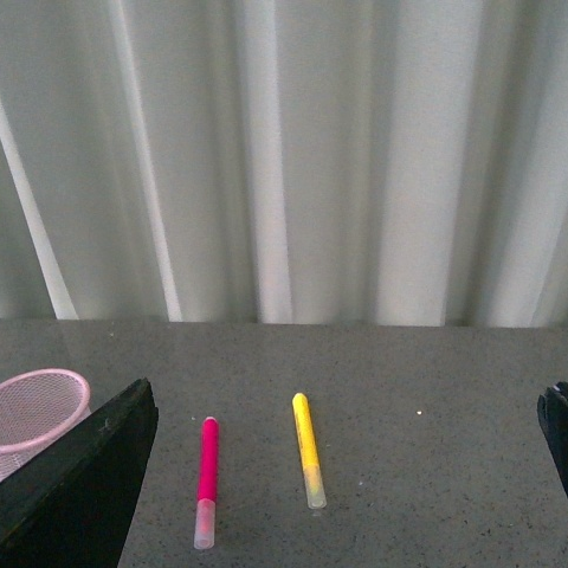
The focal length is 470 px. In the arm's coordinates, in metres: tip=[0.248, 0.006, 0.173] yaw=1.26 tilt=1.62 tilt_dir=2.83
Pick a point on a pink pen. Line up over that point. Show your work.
Pink pen: pixel (207, 472)
Where the gripper would land: below the image
Error right in the image: about -0.100 m
Error up in the image: about 0.222 m
Image right, in the arm's axes = (cos(yaw), sin(yaw)) = (cos(1.26), sin(1.26)) = (0.306, 0.952)
Image up, in the arm's axes = (-sin(yaw), cos(yaw)) = (-0.952, 0.306)
Move = error right * image right + error up * image up = -0.100 * (0.306, 0.952) + 0.222 * (-0.952, 0.306) = (-0.242, -0.027) m
Target = tip + move = (0.248, 0.006) + (-0.242, -0.027) = (0.006, -0.021) m
Length of the move = sqrt((-0.242)^2 + (-0.027)^2) = 0.244 m
Lined up before the move (within 0.02 m)? 0.244 >= 0.02, so no
